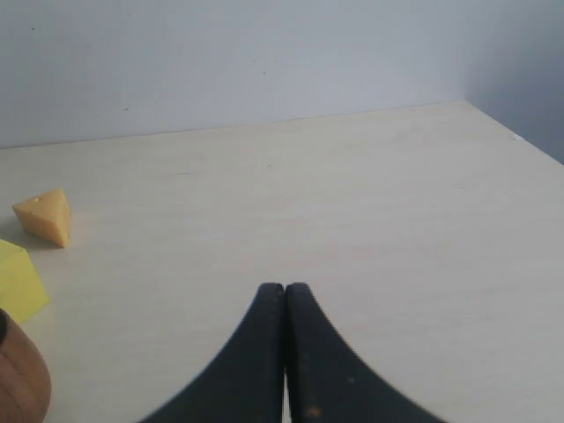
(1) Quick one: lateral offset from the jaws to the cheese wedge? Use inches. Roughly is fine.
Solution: 9 inches to the left
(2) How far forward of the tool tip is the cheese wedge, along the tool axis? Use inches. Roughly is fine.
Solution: 11 inches
